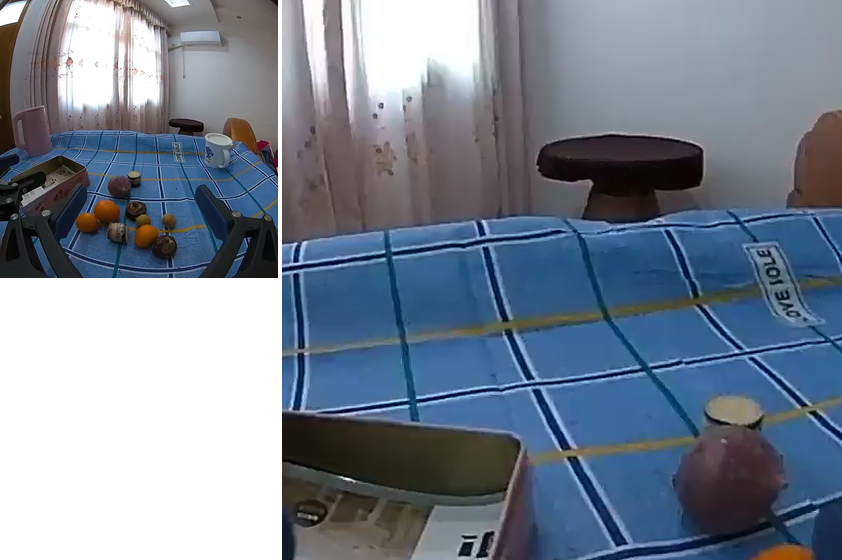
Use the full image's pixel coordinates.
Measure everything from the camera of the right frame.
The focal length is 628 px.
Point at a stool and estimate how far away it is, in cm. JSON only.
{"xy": [620, 167], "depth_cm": 209.4}
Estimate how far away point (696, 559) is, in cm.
26.1
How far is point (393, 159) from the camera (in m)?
1.78
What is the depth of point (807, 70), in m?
2.24
